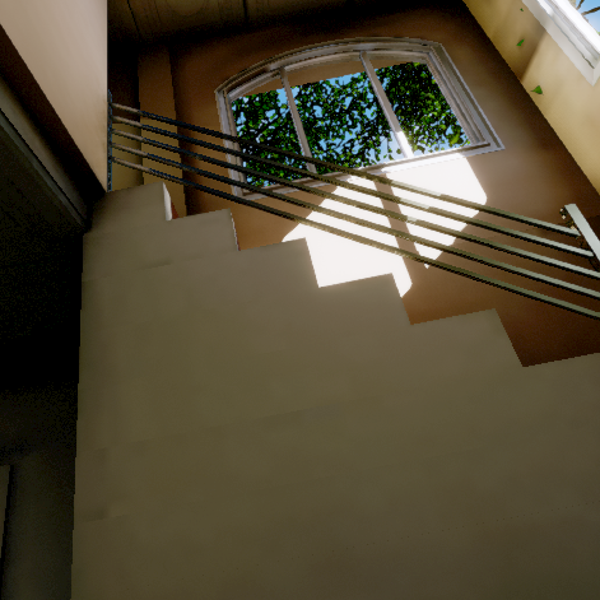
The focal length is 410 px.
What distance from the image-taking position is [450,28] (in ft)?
12.7

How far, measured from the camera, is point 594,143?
292 cm

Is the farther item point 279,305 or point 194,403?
point 279,305

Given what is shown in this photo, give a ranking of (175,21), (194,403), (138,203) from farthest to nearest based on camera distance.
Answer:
(175,21) → (138,203) → (194,403)

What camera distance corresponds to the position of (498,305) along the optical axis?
2.57 meters

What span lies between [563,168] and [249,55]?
2758 millimetres

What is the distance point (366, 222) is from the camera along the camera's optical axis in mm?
1693

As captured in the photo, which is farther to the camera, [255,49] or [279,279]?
[255,49]

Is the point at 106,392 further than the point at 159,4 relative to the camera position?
No

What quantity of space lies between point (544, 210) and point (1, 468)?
3703mm

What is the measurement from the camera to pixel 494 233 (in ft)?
9.24

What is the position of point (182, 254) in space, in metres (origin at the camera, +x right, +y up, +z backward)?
(-0.47, 0.18, -1.59)

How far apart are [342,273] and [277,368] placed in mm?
1445

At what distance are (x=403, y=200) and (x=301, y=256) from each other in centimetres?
51

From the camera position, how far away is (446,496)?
1.17 meters

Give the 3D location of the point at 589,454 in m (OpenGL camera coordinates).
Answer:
(0.82, -0.45, -1.22)

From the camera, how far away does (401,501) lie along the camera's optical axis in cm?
116

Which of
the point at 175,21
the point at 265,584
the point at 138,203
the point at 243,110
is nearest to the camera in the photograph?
the point at 265,584

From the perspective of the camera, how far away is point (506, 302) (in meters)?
2.58

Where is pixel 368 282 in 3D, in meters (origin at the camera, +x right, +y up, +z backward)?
(0.24, 0.06, -1.51)

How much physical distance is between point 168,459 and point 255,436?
0.28 metres

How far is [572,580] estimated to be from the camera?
1.08m

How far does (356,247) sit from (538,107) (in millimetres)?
1889
